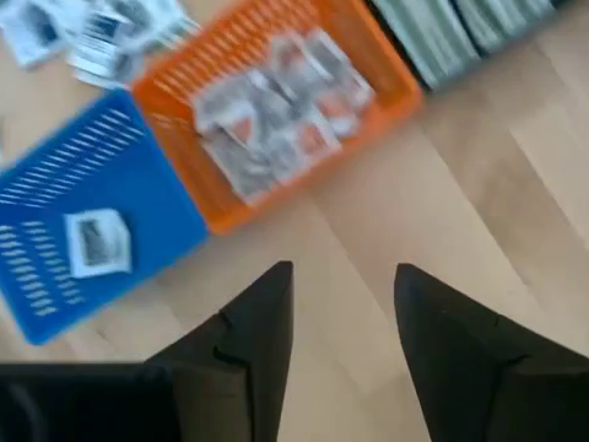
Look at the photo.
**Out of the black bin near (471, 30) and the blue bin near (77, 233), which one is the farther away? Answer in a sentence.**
Checking the black bin near (471, 30) against the blue bin near (77, 233), the farther from the camera turns out to be the blue bin.

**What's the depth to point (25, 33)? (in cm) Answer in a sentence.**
The depth of point (25, 33) is 32.9 centimetres.

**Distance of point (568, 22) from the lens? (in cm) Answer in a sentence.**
Looking through the camera, point (568, 22) is about 25.9 centimetres away.

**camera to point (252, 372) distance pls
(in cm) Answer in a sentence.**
Point (252, 372) lies at roughly 6.4 centimetres from the camera.

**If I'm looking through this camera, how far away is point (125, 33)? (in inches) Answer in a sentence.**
Point (125, 33) is at a depth of 12.1 inches.

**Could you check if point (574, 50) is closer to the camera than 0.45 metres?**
yes

